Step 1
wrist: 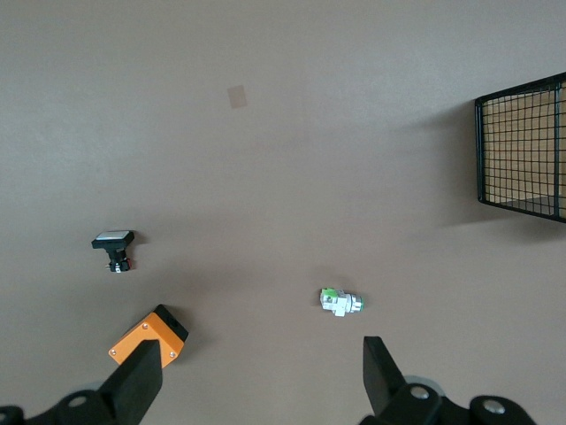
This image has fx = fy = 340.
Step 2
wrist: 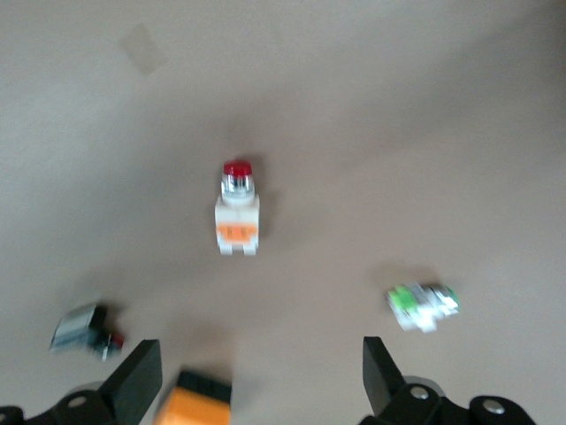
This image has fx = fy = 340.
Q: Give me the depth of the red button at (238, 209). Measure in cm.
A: 28.7 centimeters.
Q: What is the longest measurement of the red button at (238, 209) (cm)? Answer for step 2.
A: 8.0 centimeters.
